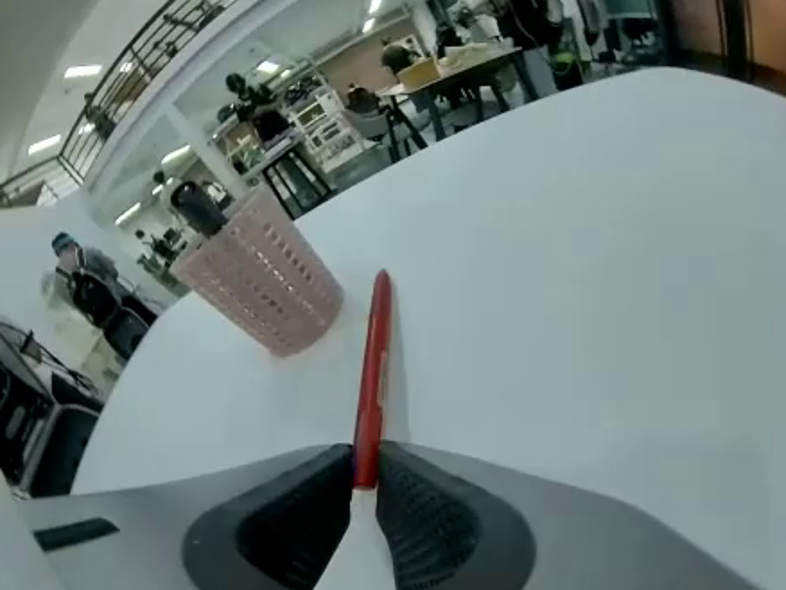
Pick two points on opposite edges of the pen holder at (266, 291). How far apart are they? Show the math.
Actual size ≈ 7.6 cm
Edge pixels: (229, 318), (307, 242)
Size in the image = sqrt((307 - 229)^2 + (318 - 242)^2) = 109 px
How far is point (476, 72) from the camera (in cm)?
99.0
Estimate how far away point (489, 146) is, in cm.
26.9
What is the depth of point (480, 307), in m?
0.143
